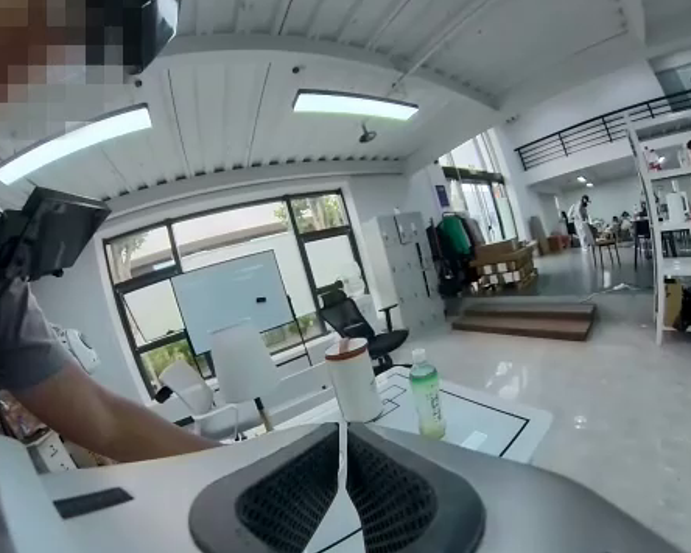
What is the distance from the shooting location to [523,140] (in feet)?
15.022

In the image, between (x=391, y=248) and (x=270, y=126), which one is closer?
(x=270, y=126)

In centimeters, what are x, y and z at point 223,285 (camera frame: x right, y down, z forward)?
(-133.5, 7.8, 241.5)

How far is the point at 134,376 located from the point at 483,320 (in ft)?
15.290

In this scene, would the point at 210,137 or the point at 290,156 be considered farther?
the point at 290,156

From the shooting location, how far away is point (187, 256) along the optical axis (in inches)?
108.97

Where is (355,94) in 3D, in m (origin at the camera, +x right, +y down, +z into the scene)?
(0.086, -1.459, 1.689)

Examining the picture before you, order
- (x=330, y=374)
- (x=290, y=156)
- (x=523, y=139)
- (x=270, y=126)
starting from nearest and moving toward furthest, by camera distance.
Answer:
(x=330, y=374)
(x=270, y=126)
(x=290, y=156)
(x=523, y=139)

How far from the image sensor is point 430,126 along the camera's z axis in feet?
9.876

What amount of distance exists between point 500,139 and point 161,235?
23.566ft

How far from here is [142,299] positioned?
2.482 m

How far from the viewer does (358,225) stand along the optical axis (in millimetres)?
3678

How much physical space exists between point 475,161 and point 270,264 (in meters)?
5.659

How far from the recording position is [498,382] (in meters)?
1.768

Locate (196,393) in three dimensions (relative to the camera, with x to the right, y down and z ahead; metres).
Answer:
(-1.067, 0.807, 1.382)

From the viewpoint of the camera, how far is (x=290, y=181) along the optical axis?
3272 mm

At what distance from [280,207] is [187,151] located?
150.4 cm

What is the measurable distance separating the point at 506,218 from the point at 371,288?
4.055m

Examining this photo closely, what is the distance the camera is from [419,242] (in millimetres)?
3532

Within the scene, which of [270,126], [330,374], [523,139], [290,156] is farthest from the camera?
[523,139]

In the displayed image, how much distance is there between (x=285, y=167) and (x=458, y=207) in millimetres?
3652

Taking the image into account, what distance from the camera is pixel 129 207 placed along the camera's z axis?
2.193 metres

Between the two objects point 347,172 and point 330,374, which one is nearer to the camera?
point 330,374
